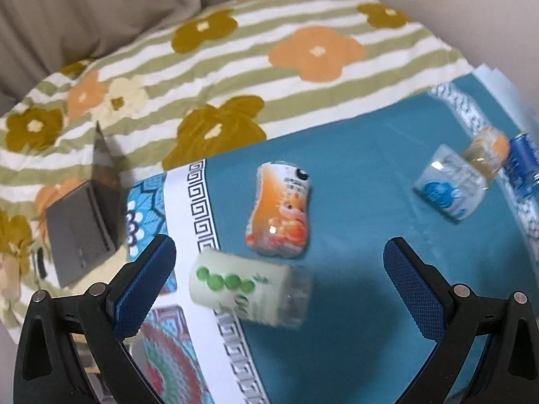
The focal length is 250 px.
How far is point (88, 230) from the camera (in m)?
0.484
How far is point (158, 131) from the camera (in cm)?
61.4
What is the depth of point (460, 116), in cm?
31.9
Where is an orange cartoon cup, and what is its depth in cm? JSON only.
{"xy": [279, 225], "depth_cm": 21.5}
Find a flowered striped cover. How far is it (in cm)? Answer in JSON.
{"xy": [281, 61], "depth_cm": 68.0}
